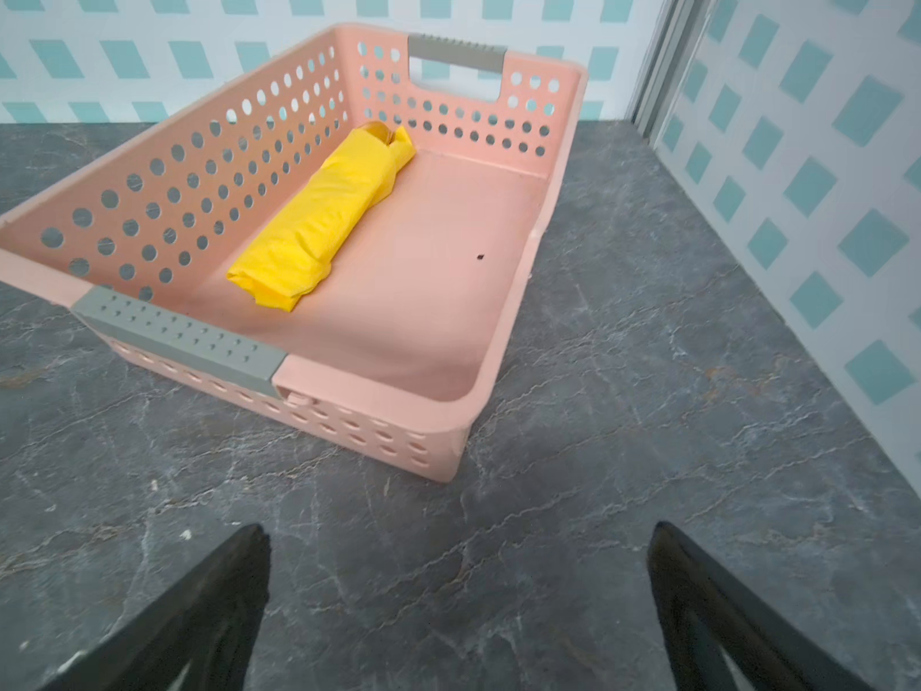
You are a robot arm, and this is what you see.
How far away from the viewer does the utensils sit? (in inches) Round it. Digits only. 13
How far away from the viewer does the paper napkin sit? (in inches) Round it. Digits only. 10
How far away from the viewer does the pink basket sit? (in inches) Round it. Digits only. 9
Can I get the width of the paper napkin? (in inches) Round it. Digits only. 2
